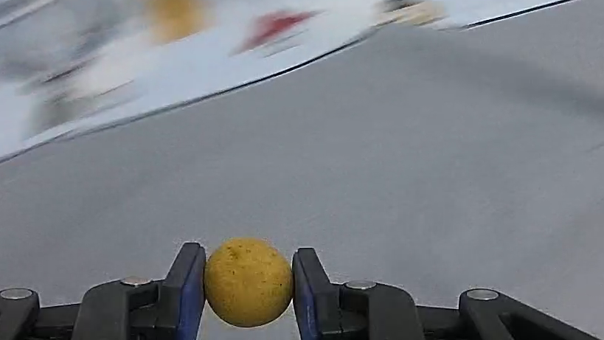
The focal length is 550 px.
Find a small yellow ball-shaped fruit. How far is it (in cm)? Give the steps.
Position in the image: (248, 282)
Edges: (248, 237), (248, 327)
Apparent size = 327 - 237 = 90 px
True size: about 2.2 cm
Distance = focal length * true size / apparent size = 550 * 2.2 / 90 = 13.4 cm
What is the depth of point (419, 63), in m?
0.444
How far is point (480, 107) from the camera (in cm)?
38.9
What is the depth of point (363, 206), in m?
0.352
